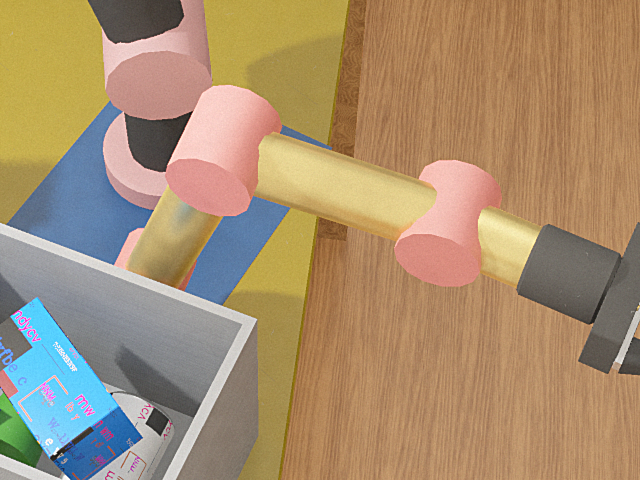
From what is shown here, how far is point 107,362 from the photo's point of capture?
1321 millimetres

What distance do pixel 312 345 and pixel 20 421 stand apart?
1.243m

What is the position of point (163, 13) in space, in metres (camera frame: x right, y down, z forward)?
(-0.145, -0.209, 1.284)

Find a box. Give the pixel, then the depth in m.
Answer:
(60, 395), 1.149 m

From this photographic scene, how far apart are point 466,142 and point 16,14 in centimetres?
123.8

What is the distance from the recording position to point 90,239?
57.42 inches

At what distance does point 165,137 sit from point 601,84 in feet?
5.106

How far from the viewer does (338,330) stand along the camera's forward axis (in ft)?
8.030

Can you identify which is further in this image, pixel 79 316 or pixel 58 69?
pixel 58 69

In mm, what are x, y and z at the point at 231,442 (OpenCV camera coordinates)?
(-78, 179, 1229)

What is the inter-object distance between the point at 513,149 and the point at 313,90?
116.6 centimetres

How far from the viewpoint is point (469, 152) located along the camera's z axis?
267.6 centimetres

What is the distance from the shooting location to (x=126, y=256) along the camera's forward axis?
1268 mm

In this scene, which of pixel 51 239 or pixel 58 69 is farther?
pixel 58 69

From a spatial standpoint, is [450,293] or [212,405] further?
[450,293]

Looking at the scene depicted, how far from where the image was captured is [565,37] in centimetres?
284.9

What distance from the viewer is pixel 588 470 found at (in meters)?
2.313

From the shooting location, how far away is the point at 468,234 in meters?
1.073
